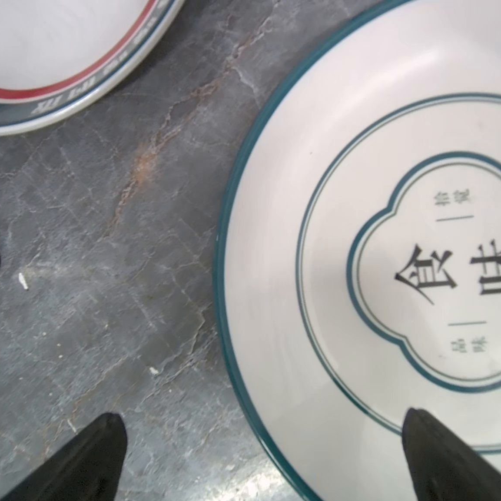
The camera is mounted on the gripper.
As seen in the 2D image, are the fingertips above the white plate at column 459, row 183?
no

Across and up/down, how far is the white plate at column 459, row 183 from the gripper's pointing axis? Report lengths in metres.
0.082 meters right / 0.060 meters up

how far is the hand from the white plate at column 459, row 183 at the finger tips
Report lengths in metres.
approximately 0.117 meters

